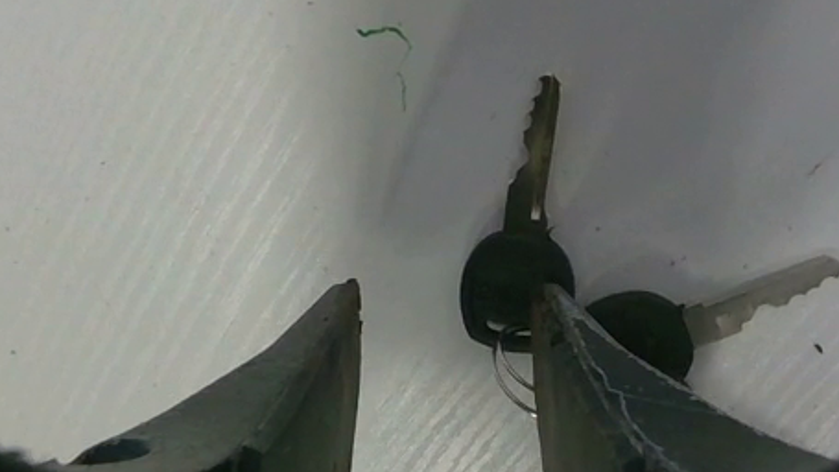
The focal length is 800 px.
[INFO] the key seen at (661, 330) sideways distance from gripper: Right by 1.7 inches
